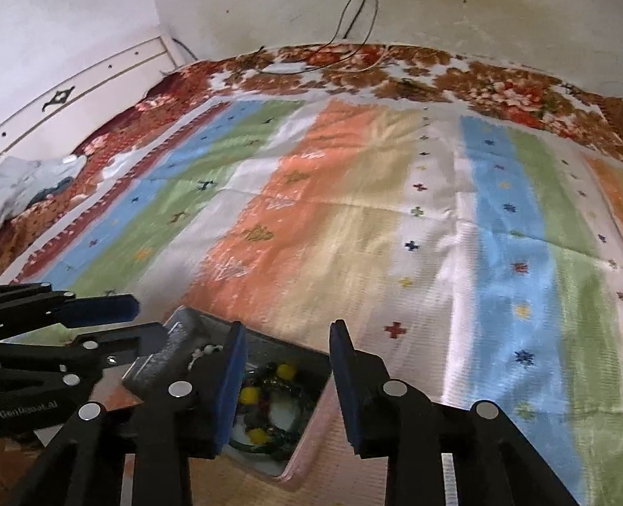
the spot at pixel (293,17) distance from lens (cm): 88.7
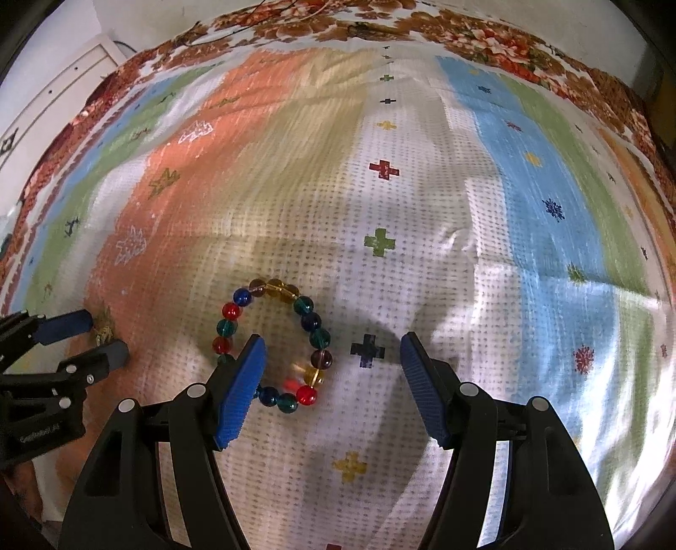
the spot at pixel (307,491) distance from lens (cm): 9.0
